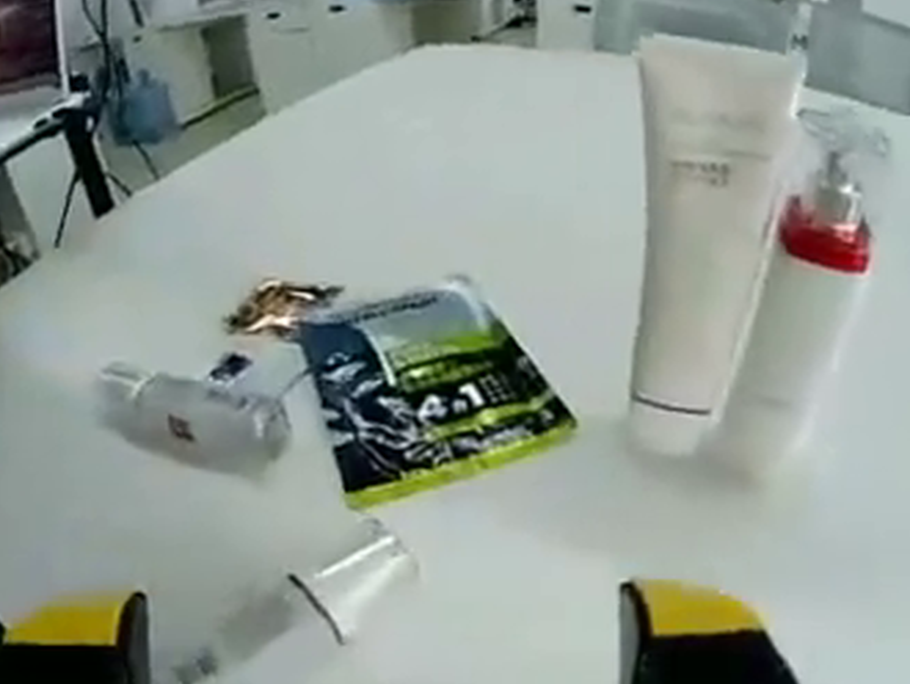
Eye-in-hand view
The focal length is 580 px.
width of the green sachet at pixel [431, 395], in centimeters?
12.0 cm

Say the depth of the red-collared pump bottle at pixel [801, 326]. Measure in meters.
Somewhere near 0.179 m.

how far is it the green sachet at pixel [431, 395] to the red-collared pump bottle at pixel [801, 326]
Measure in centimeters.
I get 18.8 cm.

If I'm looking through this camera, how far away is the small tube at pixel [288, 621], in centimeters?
The depth is 18.7 cm.

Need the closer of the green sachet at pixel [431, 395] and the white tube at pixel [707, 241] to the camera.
It's the white tube.

